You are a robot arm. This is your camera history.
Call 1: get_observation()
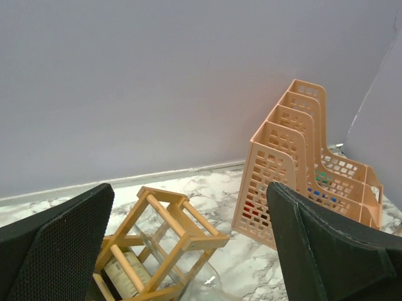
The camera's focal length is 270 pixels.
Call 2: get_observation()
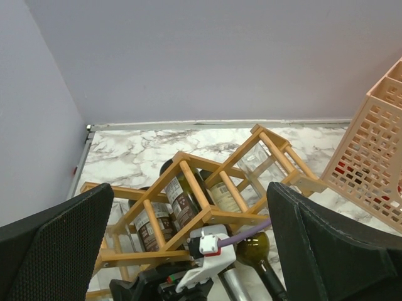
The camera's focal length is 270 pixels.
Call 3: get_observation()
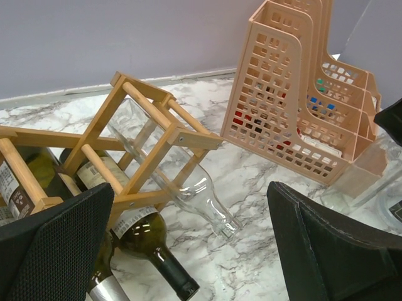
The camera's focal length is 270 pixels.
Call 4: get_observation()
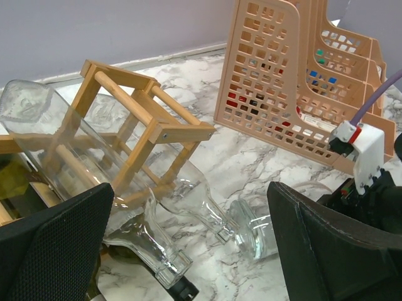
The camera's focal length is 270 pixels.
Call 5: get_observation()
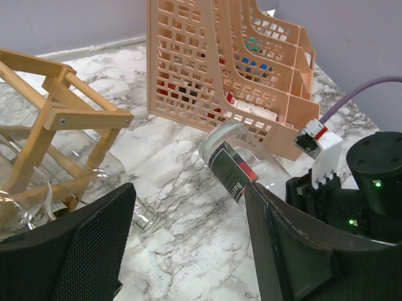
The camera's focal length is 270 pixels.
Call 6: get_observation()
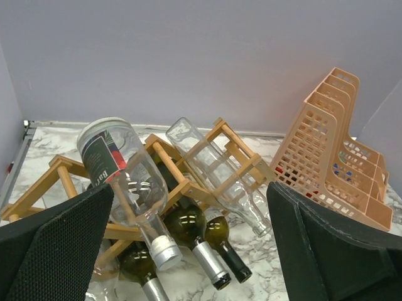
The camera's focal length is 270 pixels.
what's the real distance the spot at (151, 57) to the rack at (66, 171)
44.1 cm
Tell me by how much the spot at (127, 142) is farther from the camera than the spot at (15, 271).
32.3 cm
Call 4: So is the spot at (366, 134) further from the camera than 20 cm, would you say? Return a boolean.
true
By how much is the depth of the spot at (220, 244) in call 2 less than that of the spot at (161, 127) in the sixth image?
58.4 cm
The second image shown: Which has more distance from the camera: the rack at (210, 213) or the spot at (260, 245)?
the spot at (260, 245)
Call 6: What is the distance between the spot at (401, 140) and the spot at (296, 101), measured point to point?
39.2 cm
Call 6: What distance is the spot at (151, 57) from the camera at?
72.4 cm
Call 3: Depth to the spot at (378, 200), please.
55.4 cm
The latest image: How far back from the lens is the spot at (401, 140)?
92.3 cm
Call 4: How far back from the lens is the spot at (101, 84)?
30.4 cm
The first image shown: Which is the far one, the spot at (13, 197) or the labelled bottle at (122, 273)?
the spot at (13, 197)
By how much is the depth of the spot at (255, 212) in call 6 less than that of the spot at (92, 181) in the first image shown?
35.4 cm
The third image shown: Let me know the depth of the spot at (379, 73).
78.0 cm
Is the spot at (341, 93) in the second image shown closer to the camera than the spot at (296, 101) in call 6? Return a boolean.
true
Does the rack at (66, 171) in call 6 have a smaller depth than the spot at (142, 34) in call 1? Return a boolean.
true
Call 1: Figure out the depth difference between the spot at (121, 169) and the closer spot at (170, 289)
35.3 cm
